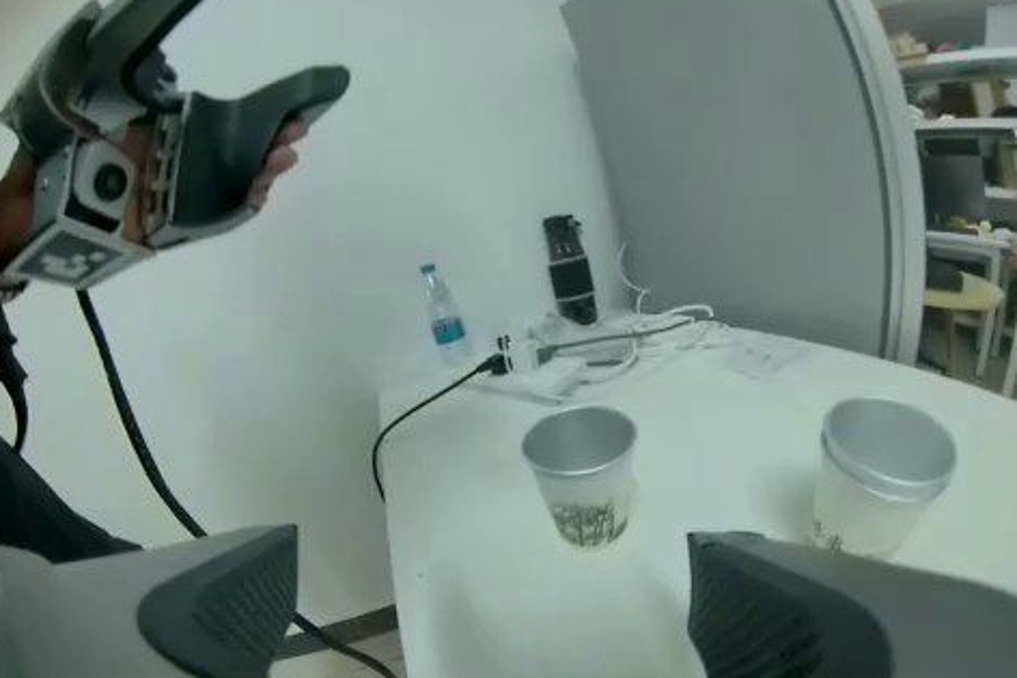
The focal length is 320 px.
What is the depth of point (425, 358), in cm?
69.9
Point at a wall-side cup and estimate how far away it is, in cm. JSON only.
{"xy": [582, 474], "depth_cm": 17.3}
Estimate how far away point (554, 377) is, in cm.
44.0
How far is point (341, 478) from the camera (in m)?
0.70
